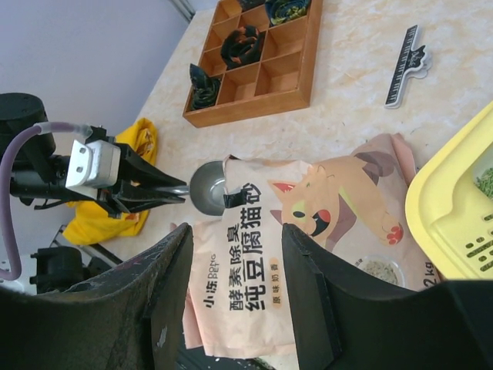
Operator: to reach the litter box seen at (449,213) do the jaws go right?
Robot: yes
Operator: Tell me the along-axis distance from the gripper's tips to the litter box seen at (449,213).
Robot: about 69 mm
